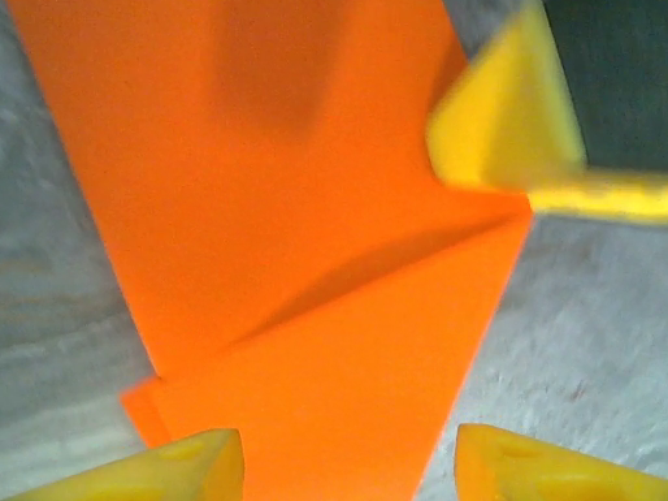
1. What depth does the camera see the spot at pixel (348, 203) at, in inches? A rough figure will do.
About 5 inches
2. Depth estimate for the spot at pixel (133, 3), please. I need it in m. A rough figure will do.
About 0.13 meters
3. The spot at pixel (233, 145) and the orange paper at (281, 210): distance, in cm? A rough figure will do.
About 2 centimeters
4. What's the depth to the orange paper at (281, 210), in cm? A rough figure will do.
About 13 centimeters
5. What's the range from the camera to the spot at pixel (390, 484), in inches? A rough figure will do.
About 5 inches
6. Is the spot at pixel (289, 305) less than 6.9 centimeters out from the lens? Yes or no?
No
